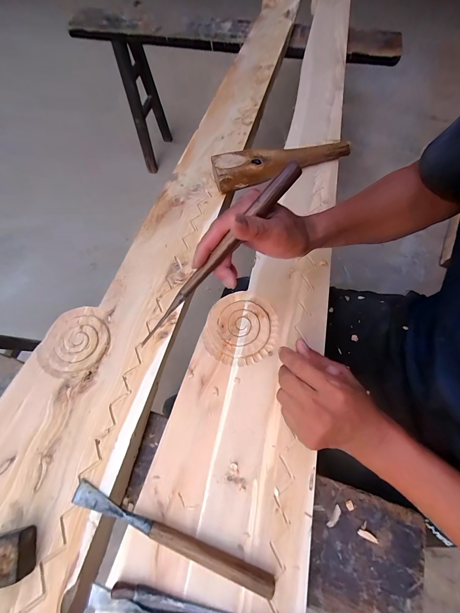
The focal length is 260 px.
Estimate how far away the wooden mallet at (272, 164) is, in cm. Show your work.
Edge pixels: (213, 175), (349, 148)
Real size ≈ 27.4 cm
Apparent size = √((349 − 213)² + (175 − 148)²) = 139 px
Distance from the camera = focal length × real size / apparent size = 260 × 27.4 / 139 = 51.3 cm
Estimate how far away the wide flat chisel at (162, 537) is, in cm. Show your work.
Edge pixels: (76, 490), (274, 589)
Real size ≈ 25.4 cm
Apparent size = √((274 − 76)² + (589 − 490)²) = 221 px
Distance from the camera = focal length × real size / apparent size = 260 × 25.4 / 221 = 29.9 cm
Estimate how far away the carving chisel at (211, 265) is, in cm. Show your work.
Edge pixels: (298, 166), (142, 343)
Real size ≈ 25.3 cm
Apparent size = √((298 − 142)² + (343 − 166)²) = 236 px
Distance from the camera = focal length × real size / apparent size = 260 × 25.3 / 236 = 27.9 cm
